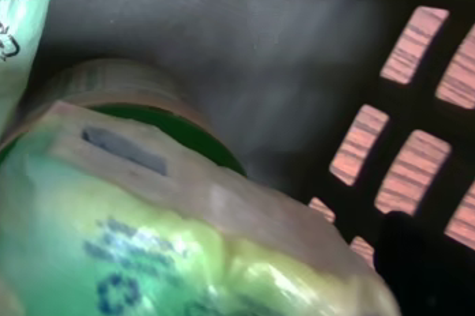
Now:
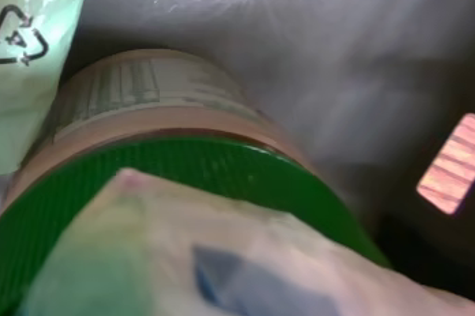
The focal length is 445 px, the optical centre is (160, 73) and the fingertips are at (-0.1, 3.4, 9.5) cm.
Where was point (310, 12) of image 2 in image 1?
[238, 28]
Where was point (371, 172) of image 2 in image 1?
[294, 158]
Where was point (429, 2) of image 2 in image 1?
[334, 17]
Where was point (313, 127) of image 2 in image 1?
[248, 123]
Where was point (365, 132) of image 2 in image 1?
[289, 126]
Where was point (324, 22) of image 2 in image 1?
[249, 36]
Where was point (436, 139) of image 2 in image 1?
[341, 128]
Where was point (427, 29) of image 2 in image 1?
[333, 39]
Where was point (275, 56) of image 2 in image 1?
[211, 64]
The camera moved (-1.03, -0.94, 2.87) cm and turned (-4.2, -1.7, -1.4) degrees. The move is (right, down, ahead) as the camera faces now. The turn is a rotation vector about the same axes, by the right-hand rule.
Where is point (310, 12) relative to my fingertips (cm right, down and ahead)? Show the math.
In image 1: (238, 28)
Lens distortion: small
Corrected for the turn = (238, 28) rotated by (4.2, 1.7, 1.4) degrees = (254, -3)
Parallax in x = 254 - 310 = -56 px
Pixels from centre = 254 - 160 = 94 px
Depth = (focal length × move right - pixels from centre × move ahead) / parallax = (445 × (-1.03) - 94 × 2.87) / (-56) = (-458.35 - 269.78) / (-56) = -728.13 / (-56) = 13.0 cm
Right of the camera = (x - centre x) × depth / focal length = (310 - 160) × 13.0 / 445 = 4.4 cm
Down from the camera = (y - centre y) × depth / focal length = (12 - 73) × 13.0 / 445 = -1.8 cm
From the fingertips = (right, down, depth) - fingertips = (4.4, -1.8, 13.0) - (-0.1, 3.4, 9.5) = (4.5, -5.2, 3.5) cm
Between the fingers? no
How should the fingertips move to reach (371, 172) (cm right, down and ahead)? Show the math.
In image 1: (294, 158)
Lens distortion: small
Corrected for the turn = (294, 158) rotated by (4.2, 1.7, 1.4) degrees = (305, 129)
Parallax in x = 305 - 371 = -66 px
Pixels from centre = 305 - 160 = 145 px
Depth = (focal length × move right - pixels from centre × move ahead) / parallax = (445 × (-1.03) - 145 × 2.87) / (-66) = (-458.35 - 416.15) / (-66) = -874.5 / (-66) = 13.2 cm
Right of the camera = (x - centre x) × depth / focal length = (371 - 160) × 13.2 / 445 = 6.3 cm
Down from the camera = (y - centre y) × depth / focal length = (172 - 73) × 13.2 / 445 = 2.9 cm
From the fingertips = (right, down, depth) - fingertips = (6.3, 2.9, 13.2) - (-0.1, 3.4, 9.5) = (6.4, -0.5, 3.7) cm
Between the fingers? no
